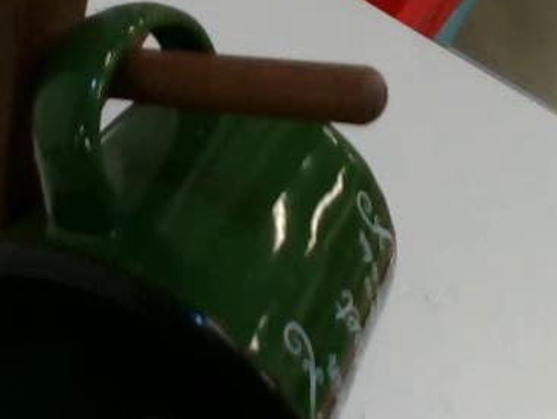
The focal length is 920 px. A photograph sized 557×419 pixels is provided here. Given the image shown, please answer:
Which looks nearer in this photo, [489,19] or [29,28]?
[29,28]

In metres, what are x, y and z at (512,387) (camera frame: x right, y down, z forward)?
(0.124, 0.095, 0.493)

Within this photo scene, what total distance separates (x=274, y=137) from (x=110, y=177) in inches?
1.76

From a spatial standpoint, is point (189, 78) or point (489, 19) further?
point (489, 19)

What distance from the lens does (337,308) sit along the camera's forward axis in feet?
0.593

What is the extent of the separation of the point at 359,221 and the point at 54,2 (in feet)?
0.260

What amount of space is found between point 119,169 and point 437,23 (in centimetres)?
81.0

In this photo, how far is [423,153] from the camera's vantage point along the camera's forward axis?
1.900 feet

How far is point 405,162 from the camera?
1.868 feet

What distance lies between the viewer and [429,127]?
1.952 ft

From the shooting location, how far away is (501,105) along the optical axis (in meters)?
0.627

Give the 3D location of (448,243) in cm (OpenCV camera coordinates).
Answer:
(9.9, 2.0, 54.0)

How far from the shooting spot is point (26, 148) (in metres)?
0.175

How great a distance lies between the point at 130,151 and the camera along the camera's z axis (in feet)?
0.592

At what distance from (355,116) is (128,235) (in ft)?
0.149

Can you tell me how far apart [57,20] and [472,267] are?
1.350ft

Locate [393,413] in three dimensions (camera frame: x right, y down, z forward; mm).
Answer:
(57, 102, 462)

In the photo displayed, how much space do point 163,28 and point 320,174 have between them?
0.045 metres

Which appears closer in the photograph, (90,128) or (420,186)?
(90,128)

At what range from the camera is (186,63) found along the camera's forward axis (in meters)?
0.155

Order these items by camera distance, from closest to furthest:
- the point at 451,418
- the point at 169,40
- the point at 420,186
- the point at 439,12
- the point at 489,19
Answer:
1. the point at 169,40
2. the point at 451,418
3. the point at 420,186
4. the point at 439,12
5. the point at 489,19

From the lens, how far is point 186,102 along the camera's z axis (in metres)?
0.156

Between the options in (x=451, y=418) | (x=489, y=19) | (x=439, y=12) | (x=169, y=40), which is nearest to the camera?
(x=169, y=40)
